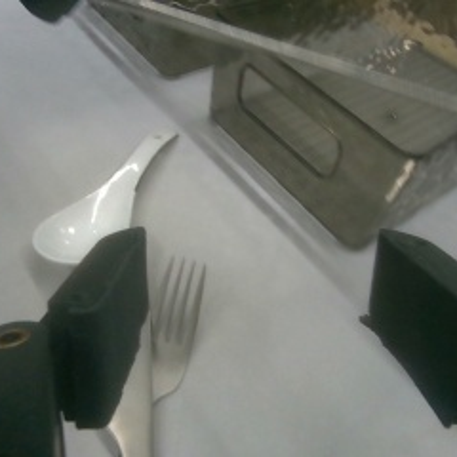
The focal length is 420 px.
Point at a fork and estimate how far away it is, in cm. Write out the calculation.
Pixel: (176, 305)
Edge pixels: (159, 398), (186, 259)
Apparent size = √((186 − 159)² + (398 − 259)²) = 142 px
Real size ≈ 7.3 cm
Depth = focal length × real size / apparent size = 420 × 7.3 / 142 = 21.6 cm
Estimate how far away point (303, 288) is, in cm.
22.5
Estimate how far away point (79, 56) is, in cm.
33.6
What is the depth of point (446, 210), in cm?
27.3
